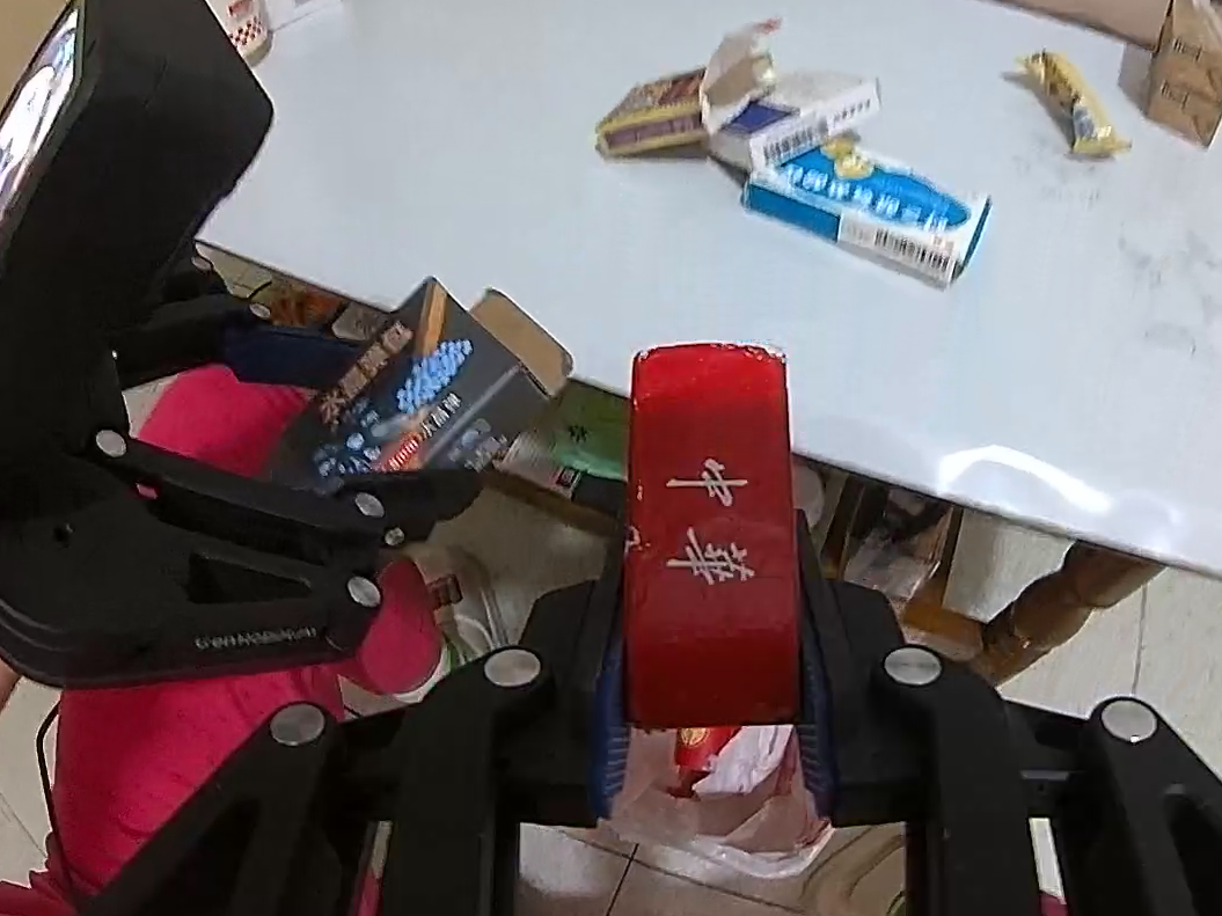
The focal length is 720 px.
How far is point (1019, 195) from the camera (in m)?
0.371
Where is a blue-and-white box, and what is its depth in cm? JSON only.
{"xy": [846, 193], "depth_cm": 33.4}
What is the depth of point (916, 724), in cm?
6.9
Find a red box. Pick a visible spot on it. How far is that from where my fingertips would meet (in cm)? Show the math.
Where the fingertips would meet: pixel (721, 557), depth ≈ 12.9 cm
Red box: pixel (711, 549), depth ≈ 9.2 cm
Forward = object depth − fingertip depth = 9.2 − 12.9 = -3.7 cm
Right of the fingertips ≈ -0.2 cm
Down from the fingertips ≈ -1.2 cm
Distance = √(forward² + right² + down²) = √((-3.7)² + (-0.2)² + (-1.2)²) = 3.9 cm
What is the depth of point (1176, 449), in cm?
26.9
